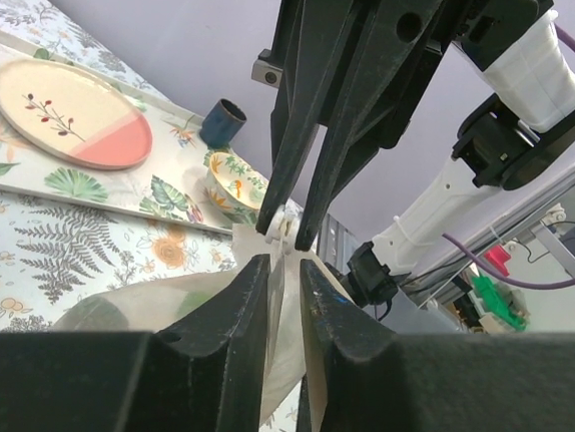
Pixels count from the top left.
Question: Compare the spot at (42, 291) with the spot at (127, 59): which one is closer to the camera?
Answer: The spot at (42, 291).

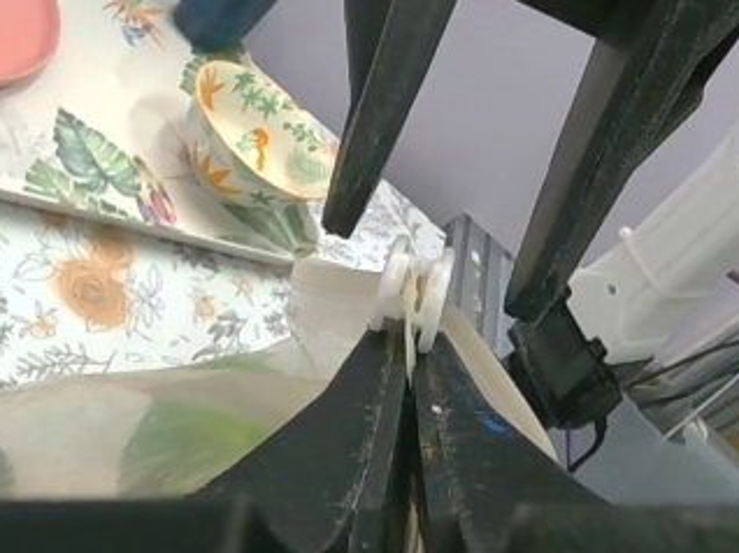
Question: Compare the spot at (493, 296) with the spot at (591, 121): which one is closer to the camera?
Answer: The spot at (591, 121).

